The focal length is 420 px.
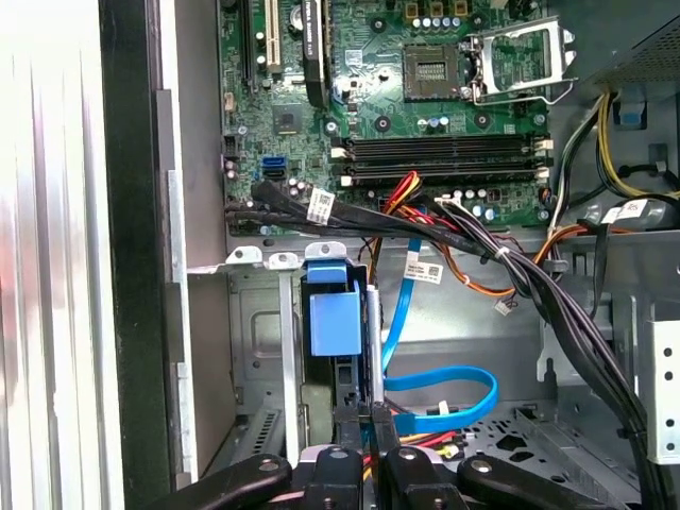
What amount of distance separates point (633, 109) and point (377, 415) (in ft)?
1.085

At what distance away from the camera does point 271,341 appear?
12.99 inches

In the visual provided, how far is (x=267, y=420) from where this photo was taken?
0.305 m

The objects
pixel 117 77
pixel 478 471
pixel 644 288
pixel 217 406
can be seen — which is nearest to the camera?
pixel 478 471

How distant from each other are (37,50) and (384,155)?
28.8 centimetres

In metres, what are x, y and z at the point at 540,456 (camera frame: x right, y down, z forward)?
(0.129, 0.125, 0.266)

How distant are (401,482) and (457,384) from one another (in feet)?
0.845

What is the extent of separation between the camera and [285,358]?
0.591ft

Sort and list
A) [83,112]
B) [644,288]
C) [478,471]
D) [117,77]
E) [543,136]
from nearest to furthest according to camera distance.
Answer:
1. [478,471]
2. [117,77]
3. [644,288]
4. [543,136]
5. [83,112]

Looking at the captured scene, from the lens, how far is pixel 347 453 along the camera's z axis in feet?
0.374

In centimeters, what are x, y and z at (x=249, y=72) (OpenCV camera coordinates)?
(-6.5, -13.6, 30.6)

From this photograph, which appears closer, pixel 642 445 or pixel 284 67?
pixel 642 445

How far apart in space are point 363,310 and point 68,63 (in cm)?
32.1

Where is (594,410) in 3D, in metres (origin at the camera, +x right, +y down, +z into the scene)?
(0.170, 0.100, 0.277)

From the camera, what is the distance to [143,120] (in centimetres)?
15.9

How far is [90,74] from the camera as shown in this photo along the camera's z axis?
33.1 cm

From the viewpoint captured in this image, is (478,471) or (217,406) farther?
(217,406)

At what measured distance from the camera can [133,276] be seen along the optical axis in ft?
0.524

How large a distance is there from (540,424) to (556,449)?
0.188 feet

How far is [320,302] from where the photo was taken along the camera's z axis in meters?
0.176

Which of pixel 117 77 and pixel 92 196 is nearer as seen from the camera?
pixel 117 77

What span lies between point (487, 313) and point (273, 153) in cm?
20.8

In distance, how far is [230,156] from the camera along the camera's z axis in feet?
1.000
